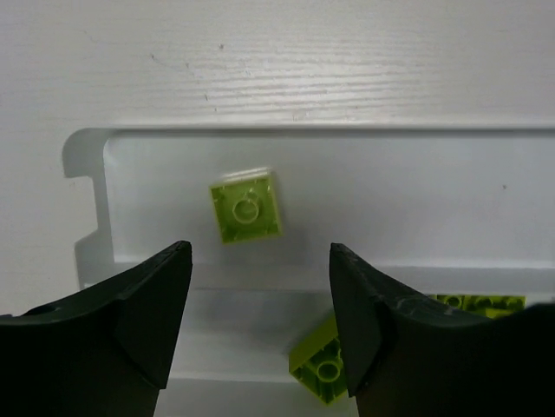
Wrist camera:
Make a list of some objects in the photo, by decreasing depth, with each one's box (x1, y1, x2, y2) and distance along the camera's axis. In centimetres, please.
1. green toy brick: [289, 315, 347, 405], 18.9 cm
2. white plastic tray: [63, 129, 555, 416], 18.8 cm
3. green toy brick: [211, 175, 282, 243], 17.3 cm
4. green toy brick: [464, 295, 526, 312], 17.3 cm

